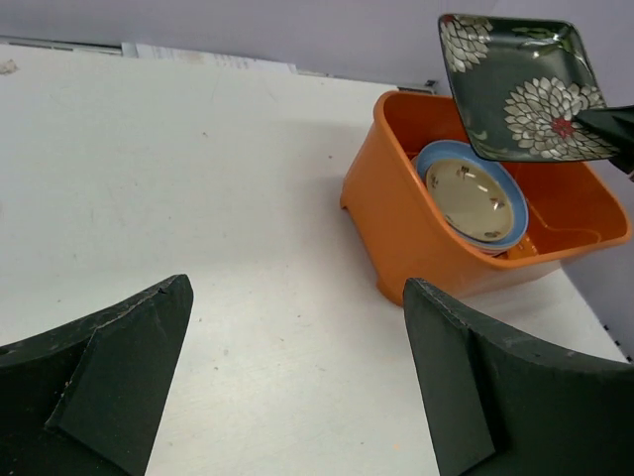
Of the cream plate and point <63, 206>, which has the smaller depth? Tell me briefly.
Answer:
Point <63, 206> is closer to the camera.
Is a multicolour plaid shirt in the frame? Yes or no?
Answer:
No
